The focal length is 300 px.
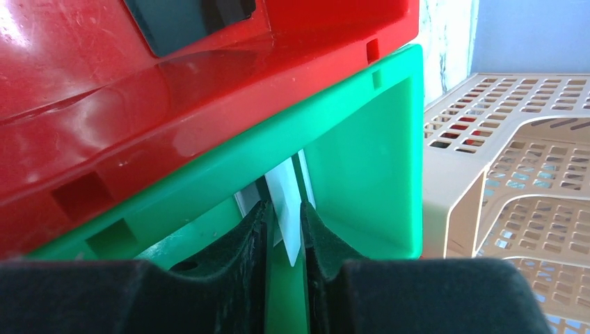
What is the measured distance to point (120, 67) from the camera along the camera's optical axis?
113mm

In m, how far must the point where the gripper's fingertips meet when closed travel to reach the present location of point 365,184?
0.052

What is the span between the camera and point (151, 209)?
64 millimetres

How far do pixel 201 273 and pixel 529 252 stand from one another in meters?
0.396

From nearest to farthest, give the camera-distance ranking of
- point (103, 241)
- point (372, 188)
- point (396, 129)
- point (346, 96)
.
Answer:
point (103, 241)
point (346, 96)
point (396, 129)
point (372, 188)

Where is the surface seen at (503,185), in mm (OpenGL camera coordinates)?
(218, -18, -315)

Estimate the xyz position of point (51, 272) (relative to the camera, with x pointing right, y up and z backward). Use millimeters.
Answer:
(-27, -12, -33)

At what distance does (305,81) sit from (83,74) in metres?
0.080

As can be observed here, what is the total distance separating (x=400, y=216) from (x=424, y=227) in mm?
23

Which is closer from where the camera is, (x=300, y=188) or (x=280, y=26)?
(x=280, y=26)

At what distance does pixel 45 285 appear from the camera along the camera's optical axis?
32 mm

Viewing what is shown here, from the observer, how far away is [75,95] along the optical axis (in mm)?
104

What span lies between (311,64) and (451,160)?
0.171 meters

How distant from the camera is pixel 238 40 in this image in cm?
14.3

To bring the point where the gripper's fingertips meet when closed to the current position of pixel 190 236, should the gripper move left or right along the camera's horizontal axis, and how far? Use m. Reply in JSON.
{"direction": "left", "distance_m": 0.048}

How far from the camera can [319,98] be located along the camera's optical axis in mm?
88

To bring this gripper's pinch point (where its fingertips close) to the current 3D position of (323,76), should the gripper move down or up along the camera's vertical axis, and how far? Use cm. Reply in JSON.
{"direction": "up", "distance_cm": 4.6}

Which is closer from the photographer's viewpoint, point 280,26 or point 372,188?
point 280,26

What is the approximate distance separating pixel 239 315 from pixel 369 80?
8.2cm

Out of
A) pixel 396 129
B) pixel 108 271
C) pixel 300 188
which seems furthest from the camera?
pixel 300 188

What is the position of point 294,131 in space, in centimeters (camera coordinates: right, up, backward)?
(-0.1, 1.1, -8.5)

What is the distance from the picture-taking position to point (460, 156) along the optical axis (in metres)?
0.220

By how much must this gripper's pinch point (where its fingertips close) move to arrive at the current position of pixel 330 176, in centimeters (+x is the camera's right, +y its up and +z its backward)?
(2.7, 1.4, -4.2)

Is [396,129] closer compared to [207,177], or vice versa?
[207,177]

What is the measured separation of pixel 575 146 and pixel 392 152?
0.354 metres

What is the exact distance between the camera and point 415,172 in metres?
0.150

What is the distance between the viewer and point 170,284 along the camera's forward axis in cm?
4.1
